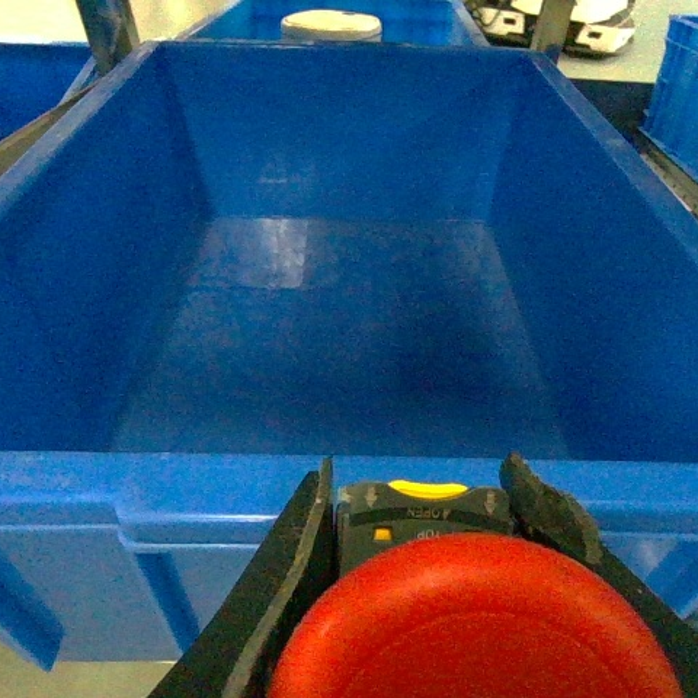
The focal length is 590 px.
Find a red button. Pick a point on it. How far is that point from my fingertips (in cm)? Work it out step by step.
Where the fingertips would meet: pixel (412, 495), depth: about 10.0 cm
Red button: pixel (463, 614), depth: about 5.9 cm
Forward = object depth - fingertip depth = 5.9 - 10.0 = -4.1 cm
Right of the fingertips: about 0.2 cm
Down from the fingertips: about 0.3 cm
Total distance = sqrt(forward^2 + right^2 + down^2) = sqrt((-4.1)^2 + 0.2^2 + 0.3^2) = 4.1 cm
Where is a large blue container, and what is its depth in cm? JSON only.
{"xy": [269, 258], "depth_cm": 56.9}
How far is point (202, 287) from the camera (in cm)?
53.2
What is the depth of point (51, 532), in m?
0.18
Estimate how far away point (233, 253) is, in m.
0.57
